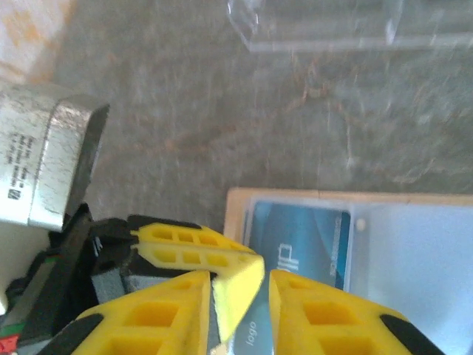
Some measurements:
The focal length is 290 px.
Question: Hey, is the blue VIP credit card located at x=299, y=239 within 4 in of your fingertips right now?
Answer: Yes

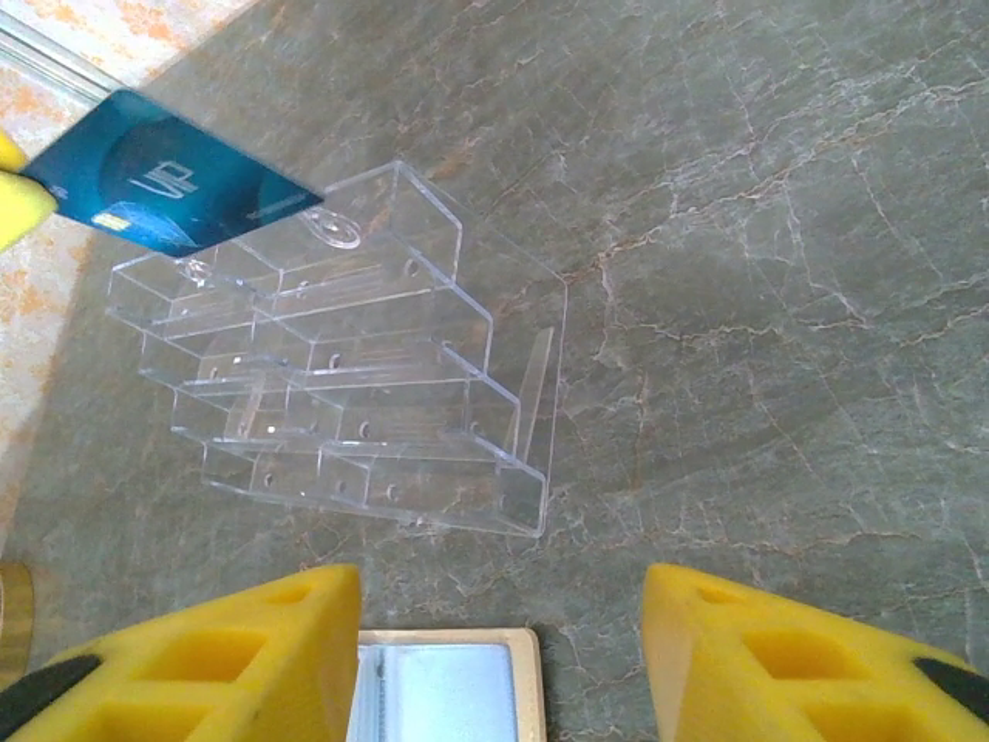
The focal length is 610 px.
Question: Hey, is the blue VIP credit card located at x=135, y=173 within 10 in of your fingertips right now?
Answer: Yes

